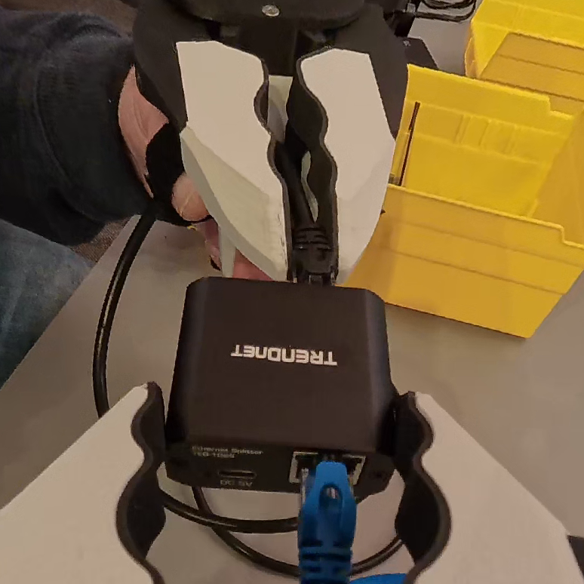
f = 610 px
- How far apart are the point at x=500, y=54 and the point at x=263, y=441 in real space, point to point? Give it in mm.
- I get 713 mm.
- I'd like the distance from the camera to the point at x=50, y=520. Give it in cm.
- Close to 8.5 cm.
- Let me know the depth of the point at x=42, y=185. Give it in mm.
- Maybe 354 mm.
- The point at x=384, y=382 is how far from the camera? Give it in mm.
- Approximately 146 mm.
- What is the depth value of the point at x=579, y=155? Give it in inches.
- The depth is 21.7 in.
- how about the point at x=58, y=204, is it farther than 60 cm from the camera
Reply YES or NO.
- NO
